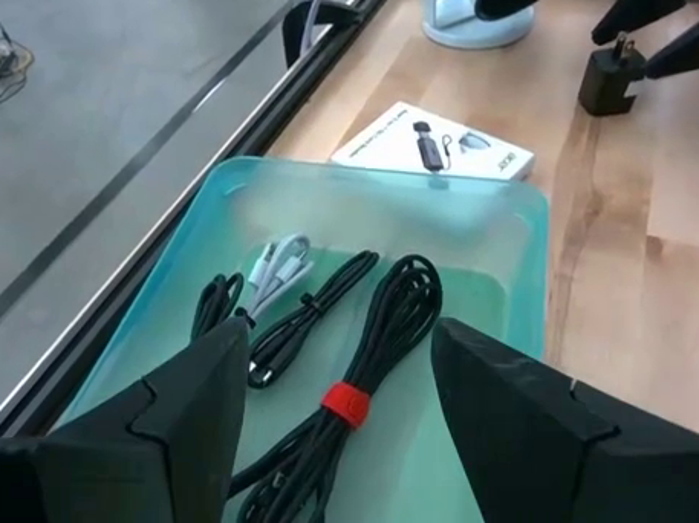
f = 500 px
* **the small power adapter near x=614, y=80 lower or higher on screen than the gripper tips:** Higher
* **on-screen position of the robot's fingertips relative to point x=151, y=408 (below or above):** Above
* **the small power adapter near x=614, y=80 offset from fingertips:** 22.1 cm right, 5.2 cm up, 28.5 cm forward
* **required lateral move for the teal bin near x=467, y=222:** Right
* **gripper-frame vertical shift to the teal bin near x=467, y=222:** 2.7 cm down
